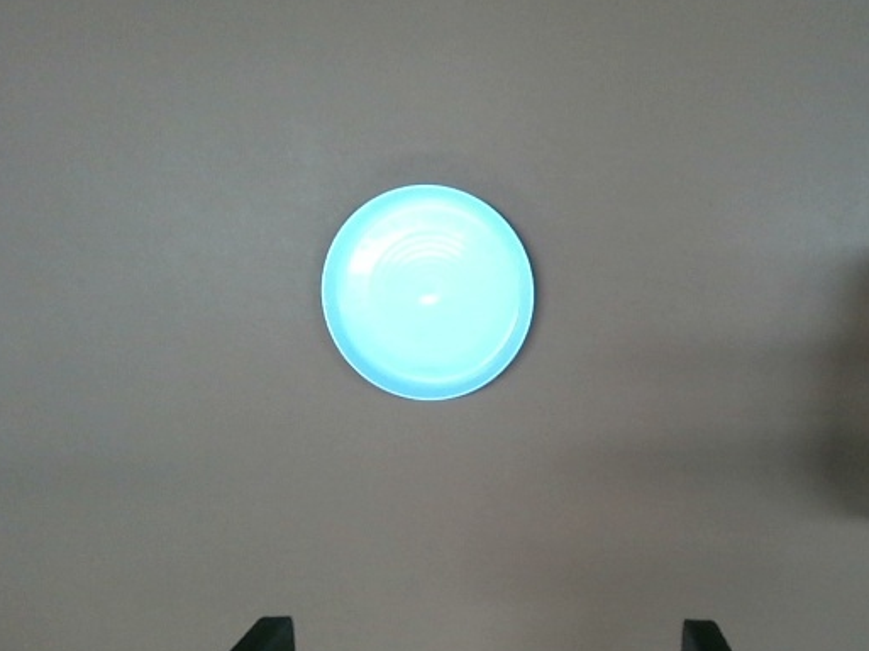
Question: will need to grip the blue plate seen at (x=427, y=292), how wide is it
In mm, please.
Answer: approximately 185 millimeters

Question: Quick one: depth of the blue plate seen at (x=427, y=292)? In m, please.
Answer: approximately 0.586 meters

